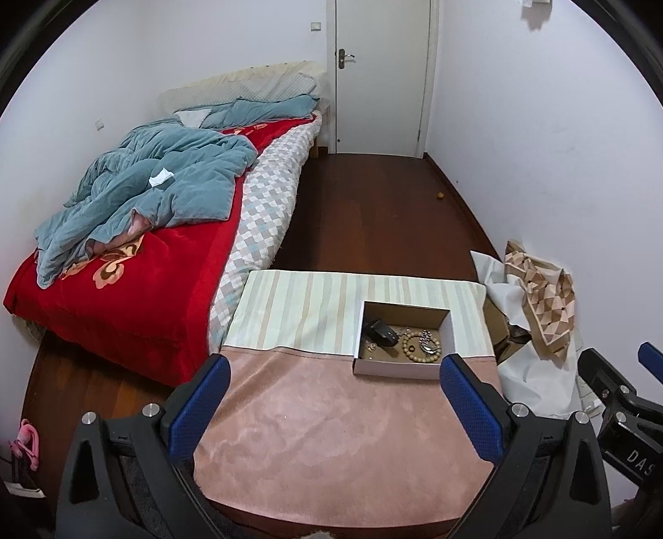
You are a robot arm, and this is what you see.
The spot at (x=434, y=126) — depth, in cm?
It's about 194.1 centimetres away.
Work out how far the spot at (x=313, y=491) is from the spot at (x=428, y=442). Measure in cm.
21.1 centimetres
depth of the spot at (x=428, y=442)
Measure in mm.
Roughly 344 millimetres from the viewpoint.
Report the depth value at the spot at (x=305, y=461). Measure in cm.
The depth is 33.1 centimetres.
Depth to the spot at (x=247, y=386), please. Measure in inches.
Roughly 16.3 inches.
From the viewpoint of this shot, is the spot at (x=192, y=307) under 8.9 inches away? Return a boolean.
False
